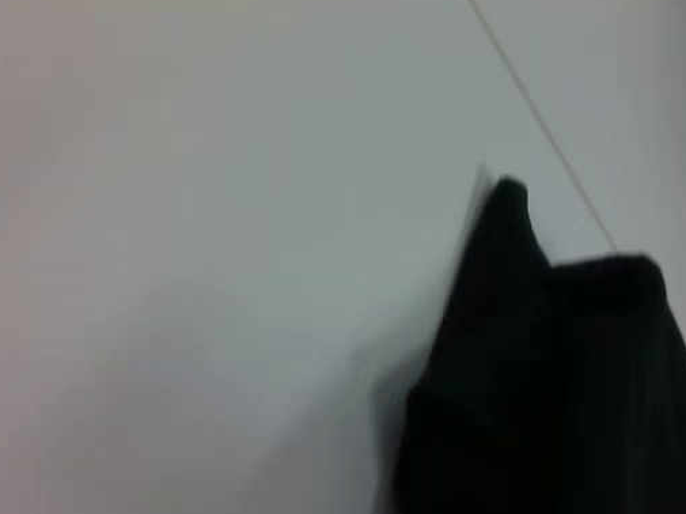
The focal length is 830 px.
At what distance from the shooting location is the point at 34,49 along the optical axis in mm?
161

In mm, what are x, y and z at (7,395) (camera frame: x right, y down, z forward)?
(-54, 22, 136)

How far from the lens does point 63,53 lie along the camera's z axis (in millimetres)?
167

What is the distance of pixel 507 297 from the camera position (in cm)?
27.5

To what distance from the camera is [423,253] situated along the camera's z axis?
0.26 meters

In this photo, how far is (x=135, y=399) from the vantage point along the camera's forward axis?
155mm

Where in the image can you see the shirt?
(560, 389)

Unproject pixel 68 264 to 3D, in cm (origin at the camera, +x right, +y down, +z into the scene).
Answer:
(-5.0, 0.1, 15.3)

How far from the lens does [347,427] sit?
0.20m

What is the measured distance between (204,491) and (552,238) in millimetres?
224

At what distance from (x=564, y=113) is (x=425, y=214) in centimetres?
17.0

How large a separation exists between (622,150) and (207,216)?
0.34 metres

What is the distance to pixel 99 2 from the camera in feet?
0.59

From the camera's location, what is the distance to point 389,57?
28.1 cm

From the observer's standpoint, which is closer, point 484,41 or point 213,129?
point 213,129

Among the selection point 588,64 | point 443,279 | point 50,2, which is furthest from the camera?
point 588,64

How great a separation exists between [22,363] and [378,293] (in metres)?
0.11

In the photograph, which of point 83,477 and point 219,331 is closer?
point 83,477
